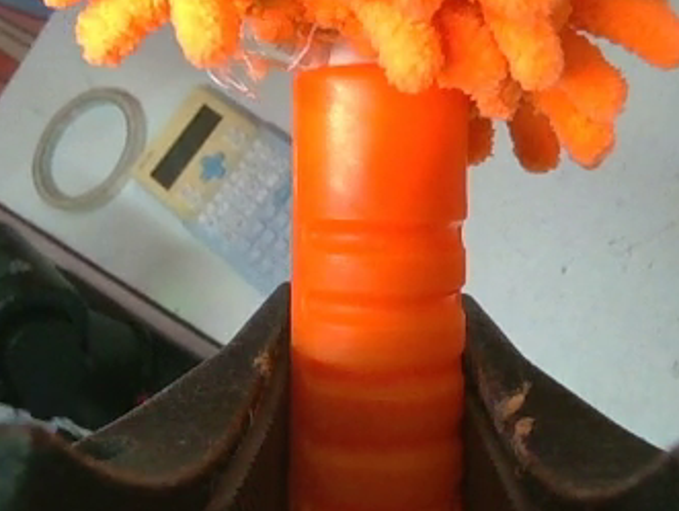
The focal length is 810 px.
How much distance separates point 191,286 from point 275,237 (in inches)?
2.83

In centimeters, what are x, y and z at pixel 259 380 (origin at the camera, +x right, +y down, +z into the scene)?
(-0.9, 1.5, 9.9)

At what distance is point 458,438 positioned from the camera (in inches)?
4.21

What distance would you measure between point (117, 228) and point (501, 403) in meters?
0.493

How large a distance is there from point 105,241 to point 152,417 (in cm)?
48.9

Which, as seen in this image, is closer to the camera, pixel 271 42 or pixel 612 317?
pixel 271 42

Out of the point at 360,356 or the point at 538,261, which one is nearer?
the point at 360,356

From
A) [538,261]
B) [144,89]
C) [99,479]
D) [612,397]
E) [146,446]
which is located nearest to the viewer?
[99,479]

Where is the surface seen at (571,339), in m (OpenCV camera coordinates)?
(0.116, 0.042, 0.403)

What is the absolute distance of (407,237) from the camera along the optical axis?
0.104 m

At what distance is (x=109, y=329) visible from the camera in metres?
0.470

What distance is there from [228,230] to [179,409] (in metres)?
0.409

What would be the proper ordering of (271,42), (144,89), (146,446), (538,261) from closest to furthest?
(146,446) < (271,42) < (538,261) < (144,89)

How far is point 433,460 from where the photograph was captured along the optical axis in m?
0.105

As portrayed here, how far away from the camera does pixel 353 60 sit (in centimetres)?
10.1

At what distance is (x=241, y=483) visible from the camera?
7.3cm

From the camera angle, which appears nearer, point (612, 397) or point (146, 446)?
point (146, 446)

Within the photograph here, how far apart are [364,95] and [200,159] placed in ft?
1.428

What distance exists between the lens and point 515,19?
8.8cm

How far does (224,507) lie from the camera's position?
66 millimetres

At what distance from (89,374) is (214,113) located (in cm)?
18.8

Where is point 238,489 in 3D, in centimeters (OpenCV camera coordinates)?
(-0.9, 2.0, 7.1)

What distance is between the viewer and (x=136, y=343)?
488 millimetres
